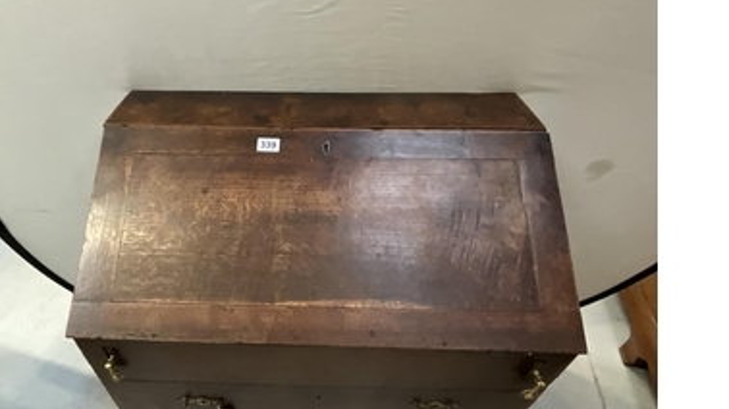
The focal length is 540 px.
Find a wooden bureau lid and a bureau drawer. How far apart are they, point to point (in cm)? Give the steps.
Wooden bureau lid: pixel (326, 224), depth ≈ 91.7 cm
Bureau drawer: pixel (321, 367), depth ≈ 92.0 cm
Gap in the image plane ≈ 24.3 cm
Depth gap = 92.0 - 91.7 = 0.3 cm
Straight-line distance = √(gap in the image plane² + depth gap²) = √(24.3² + 0.3²) = 24.3 cm
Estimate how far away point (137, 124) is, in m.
1.01
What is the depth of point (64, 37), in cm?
101.0
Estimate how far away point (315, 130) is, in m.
0.99
